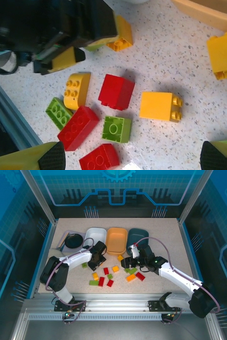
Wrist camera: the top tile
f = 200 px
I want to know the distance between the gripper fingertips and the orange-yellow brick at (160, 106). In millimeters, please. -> approx 138 mm
